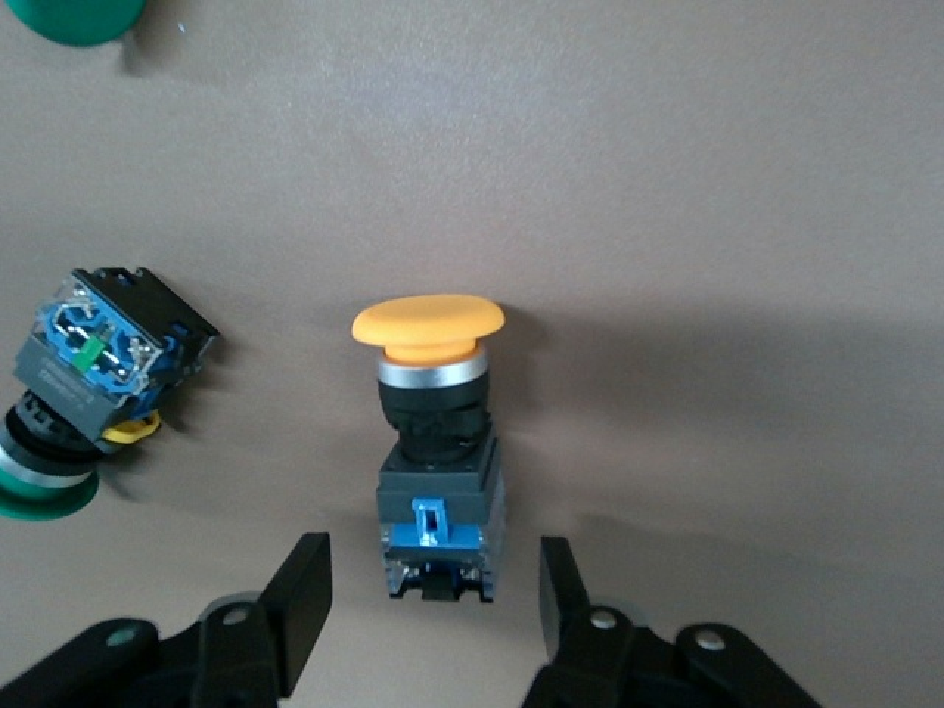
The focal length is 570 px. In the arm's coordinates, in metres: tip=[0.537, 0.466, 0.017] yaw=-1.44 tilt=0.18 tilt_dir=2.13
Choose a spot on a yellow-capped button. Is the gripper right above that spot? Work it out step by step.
Yellow-capped button: at (424, 331)
Where the gripper would land: (438, 564)
Offset right in the image ≈ 0.001 m
Offset up in the image ≈ 0.069 m
Image right, in the arm's axes = (cos(yaw), sin(yaw)) = (cos(-1.44), sin(-1.44)) = (0.130, -0.991)
Image up, in the arm's axes = (-sin(yaw), cos(yaw)) = (0.991, 0.130)
Move = offset right * image right + offset up * image up = 0.001 * (0.130, -0.991) + 0.069 * (0.991, 0.130) = (0.069, 0.008) m
New position = tip + move = (0.537, 0.466) + (0.069, 0.008) = (0.606, 0.474) m
Distance to move = sqrt(0.069^2 + 0.008^2) = 0.069 m
Lined up (within 0.02 m)? 0.069 >= 0.02, so no
